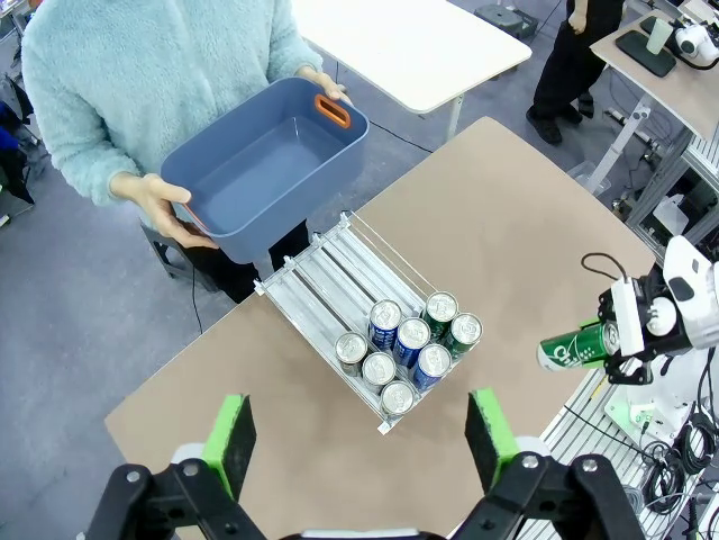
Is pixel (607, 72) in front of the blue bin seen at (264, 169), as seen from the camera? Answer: Nope
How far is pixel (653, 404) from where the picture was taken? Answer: Approximately 72 cm
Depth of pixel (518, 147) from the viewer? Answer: Approximately 97 cm
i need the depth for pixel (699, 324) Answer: Approximately 31 cm
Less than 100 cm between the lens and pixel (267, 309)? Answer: Yep
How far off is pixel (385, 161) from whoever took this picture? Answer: Approximately 209 cm
